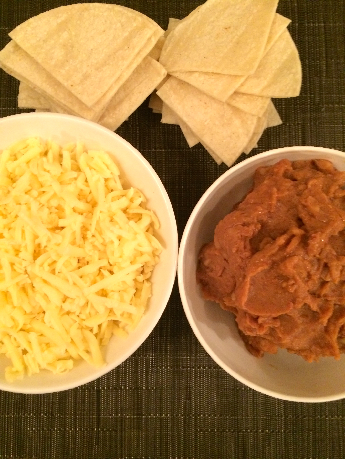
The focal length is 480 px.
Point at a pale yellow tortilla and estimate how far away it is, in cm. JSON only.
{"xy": [84, 44], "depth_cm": 33.4}
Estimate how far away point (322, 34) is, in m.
0.380
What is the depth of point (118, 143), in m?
0.311
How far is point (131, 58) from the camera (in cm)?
33.1
